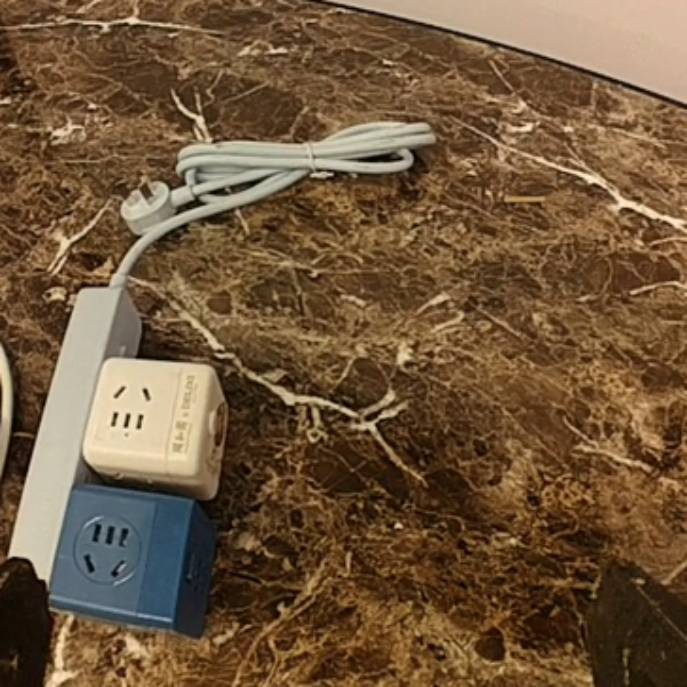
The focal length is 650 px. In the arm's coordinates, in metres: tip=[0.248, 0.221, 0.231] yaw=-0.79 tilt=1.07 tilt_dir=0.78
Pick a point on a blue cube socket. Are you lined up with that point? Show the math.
Blue cube socket: pixel (134, 550)
Spot straight below the gripper: (327, 659)
Error right in the picture ≈ -0.081 m
Error up in the picture ≈ 0.042 m
Picture right, in the arm's axes = (cos(yaw), sin(yaw)) = (cos(-0.79), sin(-0.79)) = (0.704, -0.710)
Picture up, in the arm's axes = (-sin(yaw), cos(yaw)) = (0.710, 0.704)
Move = error right × picture right + error up × picture up = -0.081 × (0.704, -0.710) + 0.042 × (0.710, 0.704) = (-0.027, 0.087) m
Goal = tip + move = (0.248, 0.221) + (-0.027, 0.087) = (0.221, 0.308) m
Length of the move = √((-0.027)² + 0.087²) = 0.091 m
Lined up (within 0.02 m)? 0.091 ≥ 0.02, so no
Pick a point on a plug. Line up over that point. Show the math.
Plug: pixel (159, 414)
Spot straight below the gripper: (327, 659)
Error right in the picture ≈ -0.076 m
Error up in the picture ≈ 0.106 m
Picture right, in the arm's axes = (cos(yaw), sin(yaw)) = (cos(-0.79), sin(-0.79)) = (0.704, -0.710)
Picture up, in the arm's axes = (-sin(yaw), cos(yaw)) = (0.710, 0.704)
Move = error right × picture right + error up × picture up = -0.076 × (0.704, -0.710) + 0.106 × (0.710, 0.704) = (0.022, 0.129) m
Goal = tip + move = (0.248, 0.221) + (0.022, 0.129) = (0.270, 0.350) m
Length of the move = √(0.022² + 0.129²) = 0.131 m
Lined up already (within 0.02 m)? 0.131 ≥ 0.02, so no
